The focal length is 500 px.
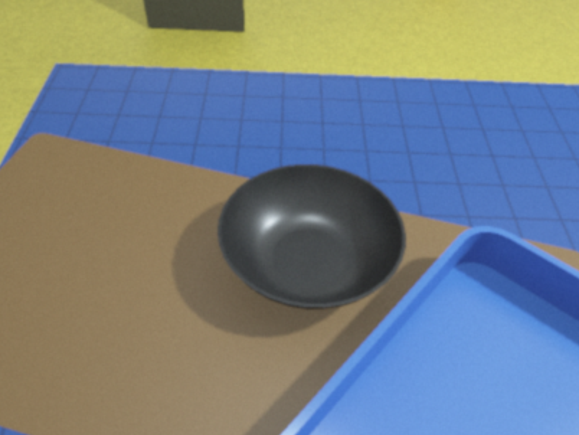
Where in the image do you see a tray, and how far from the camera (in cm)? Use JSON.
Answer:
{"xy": [506, 428], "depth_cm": 36.4}

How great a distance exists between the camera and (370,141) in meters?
0.589

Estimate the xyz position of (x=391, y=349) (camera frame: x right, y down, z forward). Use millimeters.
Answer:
(83, 108, 405)

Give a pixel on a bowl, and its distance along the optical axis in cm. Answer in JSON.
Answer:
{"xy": [311, 236], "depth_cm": 48.2}

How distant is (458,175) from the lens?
1.825ft

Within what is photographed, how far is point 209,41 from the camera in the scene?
1901 millimetres

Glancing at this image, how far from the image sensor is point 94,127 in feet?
1.930

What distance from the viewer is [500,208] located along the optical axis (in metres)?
0.524

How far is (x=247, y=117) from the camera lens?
0.611 metres

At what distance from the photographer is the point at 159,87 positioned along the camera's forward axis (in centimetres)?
64.6

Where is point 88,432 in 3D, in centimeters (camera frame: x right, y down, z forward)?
(-14.5, 15.6, 35.5)

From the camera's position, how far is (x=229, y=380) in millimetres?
385
